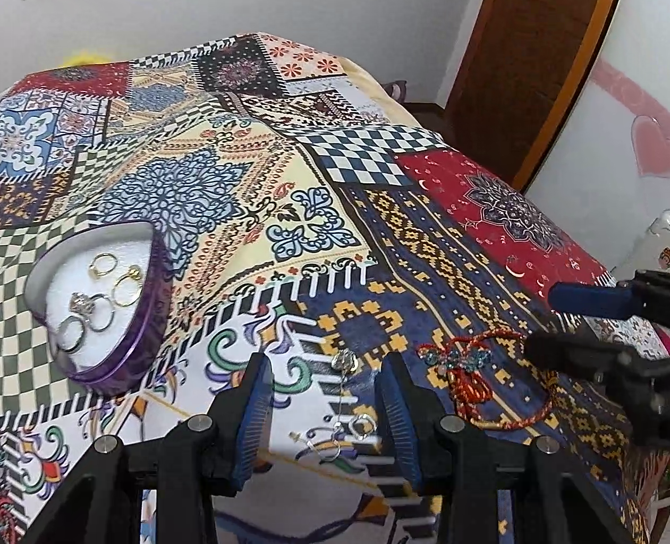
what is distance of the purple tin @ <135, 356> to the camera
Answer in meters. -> around 0.137 meters
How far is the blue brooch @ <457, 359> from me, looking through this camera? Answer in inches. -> around 5.6 inches
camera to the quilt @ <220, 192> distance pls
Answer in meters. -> around 0.222 meters
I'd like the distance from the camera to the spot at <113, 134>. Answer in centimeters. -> around 34.0 centimeters
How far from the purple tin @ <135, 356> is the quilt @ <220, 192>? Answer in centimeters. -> around 13.2 centimeters
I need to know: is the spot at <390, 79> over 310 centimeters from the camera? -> no
